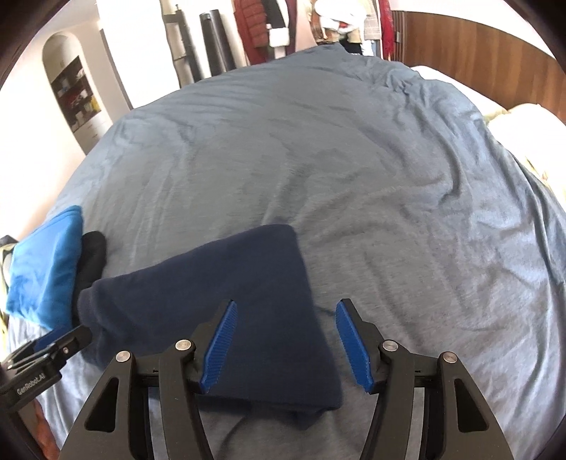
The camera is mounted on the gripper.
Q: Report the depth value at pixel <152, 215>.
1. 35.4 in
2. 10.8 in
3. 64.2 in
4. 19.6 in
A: 2
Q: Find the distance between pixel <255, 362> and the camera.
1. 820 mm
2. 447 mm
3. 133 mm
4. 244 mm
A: 3
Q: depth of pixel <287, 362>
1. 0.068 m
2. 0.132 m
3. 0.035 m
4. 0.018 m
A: 2
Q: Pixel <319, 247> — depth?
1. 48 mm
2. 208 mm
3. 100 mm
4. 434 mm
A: 2
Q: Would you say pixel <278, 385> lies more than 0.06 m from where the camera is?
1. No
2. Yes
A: 2
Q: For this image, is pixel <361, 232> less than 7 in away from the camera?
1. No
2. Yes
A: 1
